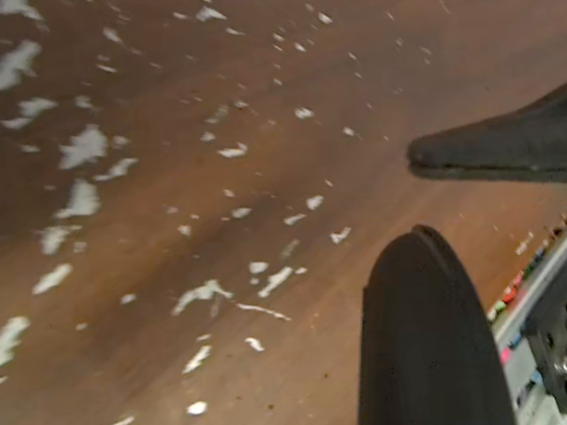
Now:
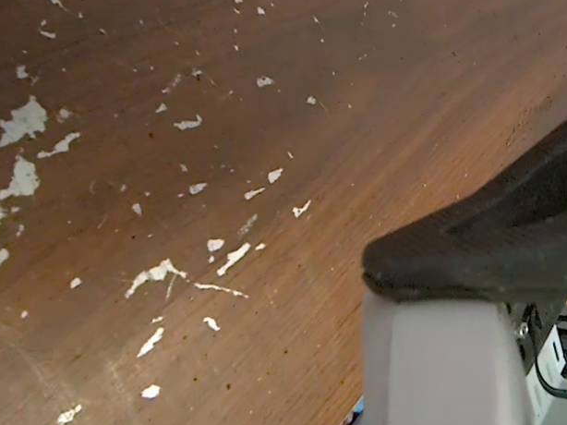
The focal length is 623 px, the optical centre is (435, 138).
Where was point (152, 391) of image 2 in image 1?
[198, 407]
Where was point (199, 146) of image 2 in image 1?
[243, 173]
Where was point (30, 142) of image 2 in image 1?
[90, 166]
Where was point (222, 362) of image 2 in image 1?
[264, 383]
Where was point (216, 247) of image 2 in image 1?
[259, 269]
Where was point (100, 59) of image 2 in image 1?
[152, 91]
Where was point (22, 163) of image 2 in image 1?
[82, 185]
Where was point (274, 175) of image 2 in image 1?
[314, 201]
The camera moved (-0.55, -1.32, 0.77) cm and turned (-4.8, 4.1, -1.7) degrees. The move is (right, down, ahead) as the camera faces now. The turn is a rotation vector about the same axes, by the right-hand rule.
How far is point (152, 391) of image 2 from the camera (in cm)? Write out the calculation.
In image 1: (198, 407)
Lens distortion: small, but non-square pixels can throw off triangulation
Estimated depth ≈ 21.7 cm
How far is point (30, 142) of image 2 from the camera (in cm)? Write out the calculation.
In image 1: (90, 166)
Lens distortion: small
Corrected for the turn = (90, 166) rotated by (4.8, -4.1, 1.7) degrees = (29, 102)
Shift in y = 102 - 142 = -40 px
Pixels from centre = 102 - 138 = -36 px
Depth = (focal length · move down - pixels from centre · move ahead) / shift = (623 · (-1.32) - (-36) · 0.77) / (-40) = (-822.36 - (-27.72)) / (-40) = -794.64 / (-40) = 19.9 cm
